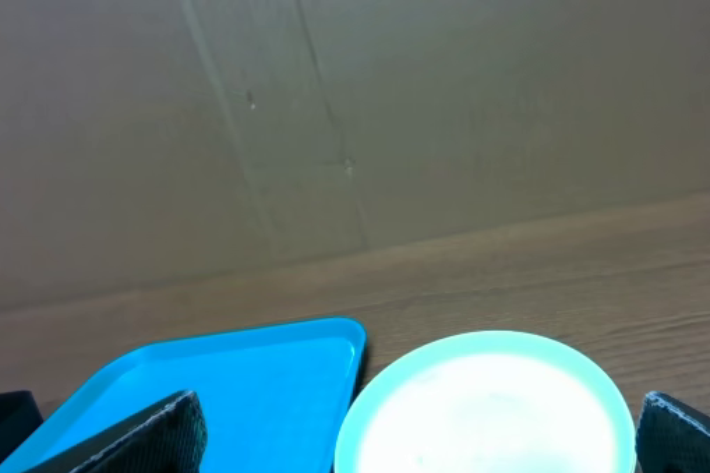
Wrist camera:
Q1. The light cyan plate located at (523,438) — how much sideways and how much up or down to line up (inches)?
A1. Right by 2.7 in, down by 6.5 in

Q2. With 9 in more along my pointing direction, would I still be short of the light cyan plate located at (523,438)? (Y/N)
A2. N

